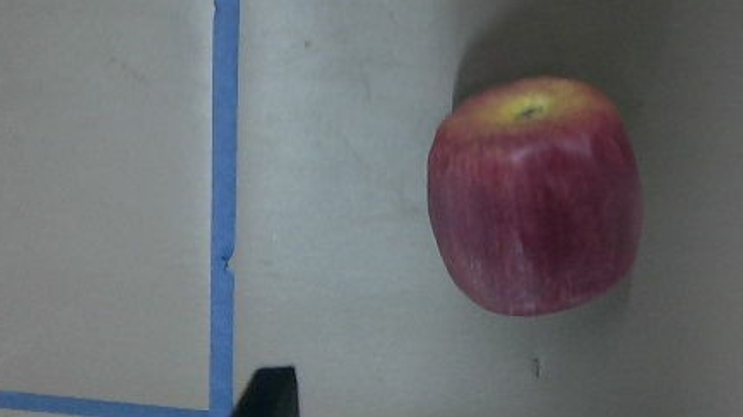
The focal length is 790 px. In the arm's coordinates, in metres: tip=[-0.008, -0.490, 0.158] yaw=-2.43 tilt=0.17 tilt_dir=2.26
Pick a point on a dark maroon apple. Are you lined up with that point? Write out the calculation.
Dark maroon apple: pixel (531, 164)
Where the gripper would land: (515, 194)
Error right in the image ≈ 0.005 m
Error up in the image ≈ 0.009 m
Image right, in the arm's axes = (cos(yaw), sin(yaw)) = (cos(-2.43), sin(-2.43)) = (-0.757, -0.653)
Image up, in the arm's axes = (-sin(yaw), cos(yaw)) = (0.653, -0.757)
Move = error right · image right + error up · image up = 0.005 · (-0.757, -0.653) + 0.009 · (0.653, -0.757) = (0.002, -0.010) m
New position = tip + move = (-0.008, -0.490) + (0.002, -0.010) = (-0.006, -0.500) m
Length of the move = √(0.002² + (-0.010)²) = 0.010 m
Lined up (within 0.02 m)? 0.010 < 0.02, so yes
